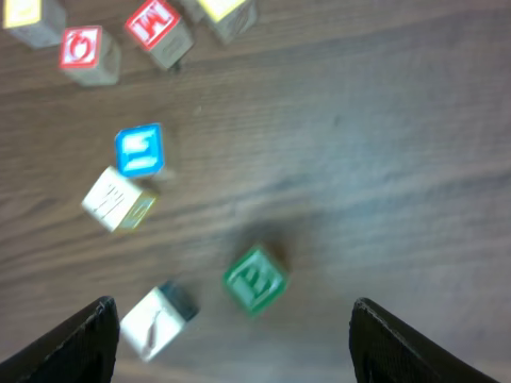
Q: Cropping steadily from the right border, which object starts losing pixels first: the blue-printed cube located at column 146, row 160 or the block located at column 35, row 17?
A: the blue-printed cube
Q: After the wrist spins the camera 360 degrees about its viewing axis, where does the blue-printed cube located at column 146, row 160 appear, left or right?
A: left
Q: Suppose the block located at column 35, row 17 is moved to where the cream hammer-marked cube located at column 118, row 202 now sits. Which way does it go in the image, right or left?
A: right
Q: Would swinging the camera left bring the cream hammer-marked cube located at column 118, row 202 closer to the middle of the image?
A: yes
